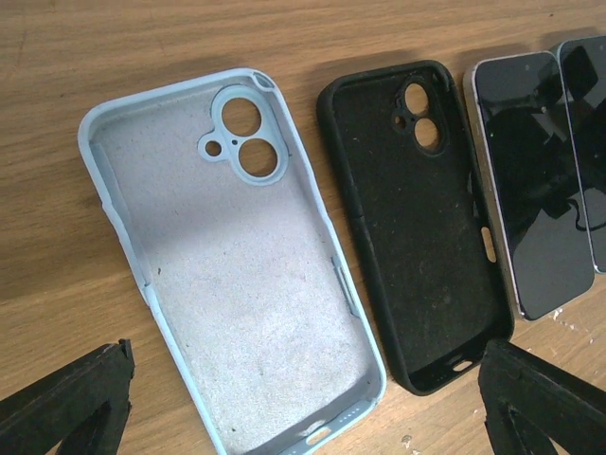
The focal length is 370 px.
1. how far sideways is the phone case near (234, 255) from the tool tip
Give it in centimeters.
left: 2.8 cm
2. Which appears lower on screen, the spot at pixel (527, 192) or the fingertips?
the fingertips
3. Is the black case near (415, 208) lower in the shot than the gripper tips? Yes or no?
no
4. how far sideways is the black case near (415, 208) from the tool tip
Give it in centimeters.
right: 5.4 cm
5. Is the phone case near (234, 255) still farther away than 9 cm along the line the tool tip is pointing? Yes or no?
no
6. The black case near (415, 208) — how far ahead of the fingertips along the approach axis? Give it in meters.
0.096 m
